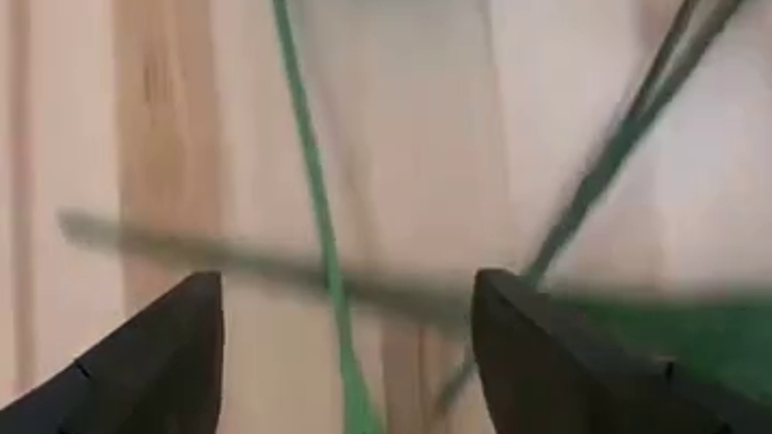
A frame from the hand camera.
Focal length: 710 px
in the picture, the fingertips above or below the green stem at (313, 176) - below
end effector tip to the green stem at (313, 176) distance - 124 mm
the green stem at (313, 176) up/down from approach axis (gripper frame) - down by 22 mm
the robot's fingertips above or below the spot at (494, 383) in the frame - above
